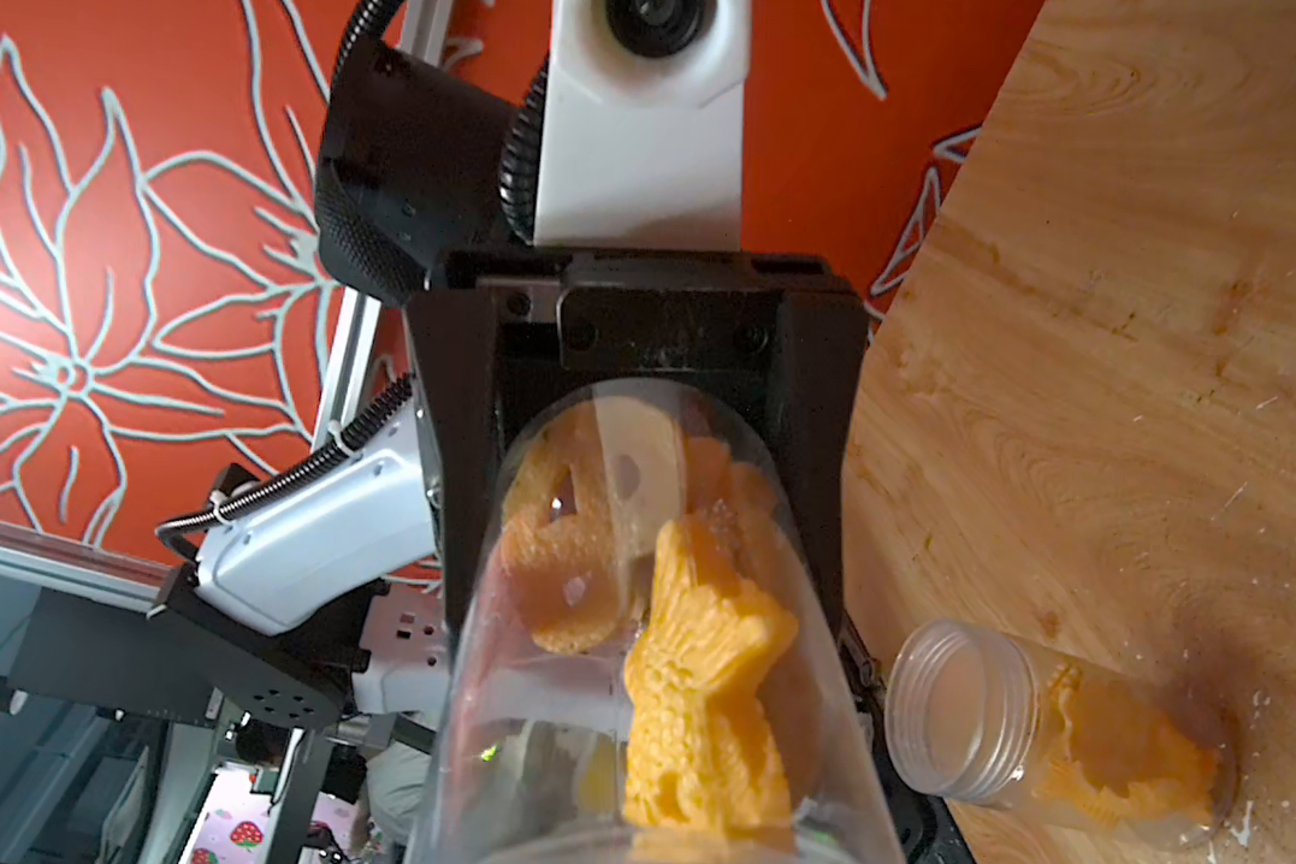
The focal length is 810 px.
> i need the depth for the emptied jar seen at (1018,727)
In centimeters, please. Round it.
29cm.
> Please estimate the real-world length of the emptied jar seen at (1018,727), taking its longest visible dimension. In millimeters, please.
143mm.
